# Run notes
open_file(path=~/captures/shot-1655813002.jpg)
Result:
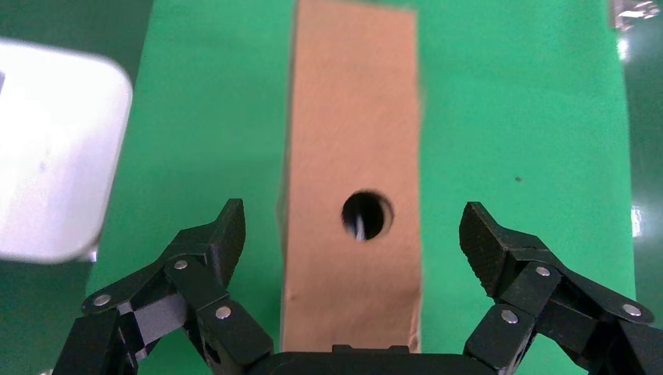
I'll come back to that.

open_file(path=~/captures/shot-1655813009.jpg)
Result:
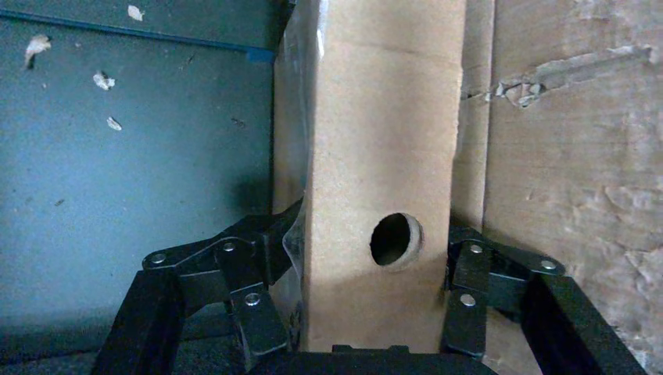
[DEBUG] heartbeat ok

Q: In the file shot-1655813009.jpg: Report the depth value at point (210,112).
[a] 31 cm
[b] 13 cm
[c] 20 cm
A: c
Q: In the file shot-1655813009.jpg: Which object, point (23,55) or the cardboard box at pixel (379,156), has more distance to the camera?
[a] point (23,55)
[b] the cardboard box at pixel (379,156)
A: a
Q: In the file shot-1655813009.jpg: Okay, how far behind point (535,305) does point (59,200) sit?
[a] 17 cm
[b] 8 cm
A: b
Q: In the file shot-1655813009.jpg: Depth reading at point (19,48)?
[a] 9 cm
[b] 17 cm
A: b
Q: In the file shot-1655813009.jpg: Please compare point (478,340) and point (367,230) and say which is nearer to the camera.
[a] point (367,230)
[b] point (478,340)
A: b
